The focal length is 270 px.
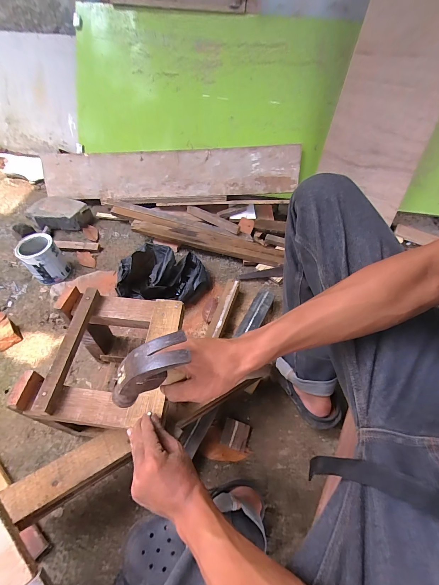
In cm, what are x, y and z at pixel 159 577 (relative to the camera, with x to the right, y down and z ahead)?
(-10.1, 47.7, 45.9)

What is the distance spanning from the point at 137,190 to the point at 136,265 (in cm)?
39.1

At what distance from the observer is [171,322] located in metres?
0.527

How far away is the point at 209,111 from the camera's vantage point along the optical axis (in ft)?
3.263

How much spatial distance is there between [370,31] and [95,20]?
0.885 m

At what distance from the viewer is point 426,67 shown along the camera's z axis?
2.955 ft

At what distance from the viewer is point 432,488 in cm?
26.7

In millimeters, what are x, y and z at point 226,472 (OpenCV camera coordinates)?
(15, 409, 623)

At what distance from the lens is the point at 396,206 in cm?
104.3

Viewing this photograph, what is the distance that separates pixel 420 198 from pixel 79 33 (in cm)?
138.2

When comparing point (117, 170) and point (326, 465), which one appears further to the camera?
point (117, 170)

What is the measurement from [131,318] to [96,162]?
0.792 m

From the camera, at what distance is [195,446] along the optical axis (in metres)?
0.606

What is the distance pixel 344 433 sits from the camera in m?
0.597

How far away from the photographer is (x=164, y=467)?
347mm

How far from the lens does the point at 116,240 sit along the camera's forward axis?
39.87 inches

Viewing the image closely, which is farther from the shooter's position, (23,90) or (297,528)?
(23,90)

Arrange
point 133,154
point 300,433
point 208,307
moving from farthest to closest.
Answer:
point 133,154
point 208,307
point 300,433

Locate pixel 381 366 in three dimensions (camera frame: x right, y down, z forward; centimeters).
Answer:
(20.8, 9.5, 35.2)

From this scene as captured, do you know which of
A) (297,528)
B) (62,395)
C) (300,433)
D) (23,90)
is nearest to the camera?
(62,395)

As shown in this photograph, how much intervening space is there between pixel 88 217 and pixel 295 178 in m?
0.797

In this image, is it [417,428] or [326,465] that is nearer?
[417,428]

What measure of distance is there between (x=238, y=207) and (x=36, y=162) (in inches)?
37.25
